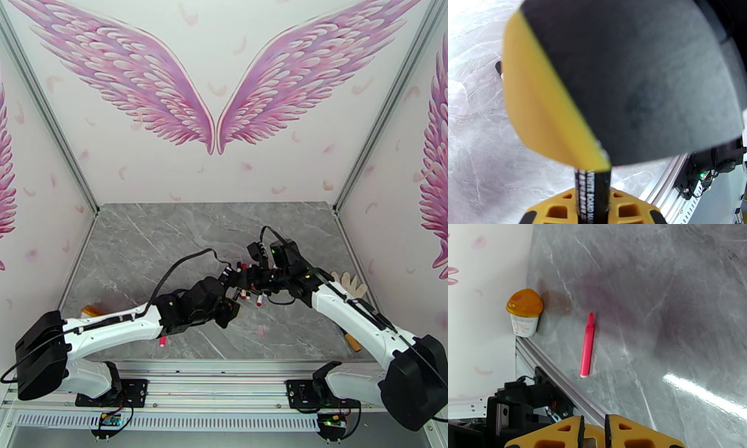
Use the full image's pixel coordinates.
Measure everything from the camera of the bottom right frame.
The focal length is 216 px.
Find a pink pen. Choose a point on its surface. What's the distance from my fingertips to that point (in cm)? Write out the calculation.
Where the fingertips would meet: pixel (598, 423), depth ≈ 9.0 cm
Pink pen: pixel (587, 345), depth ≈ 38.1 cm
Ahead = object depth - fingertip depth = 38.1 - 9.0 = 29.1 cm
Right of the fingertips ≈ -1.2 cm
Down from the fingertips ≈ 0.1 cm
Distance = √(ahead² + right² + down²) = √(29.1² + (-1.2)² + 0.1²) = 29.1 cm
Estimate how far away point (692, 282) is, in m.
0.228
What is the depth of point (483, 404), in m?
0.460
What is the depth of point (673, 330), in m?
0.251
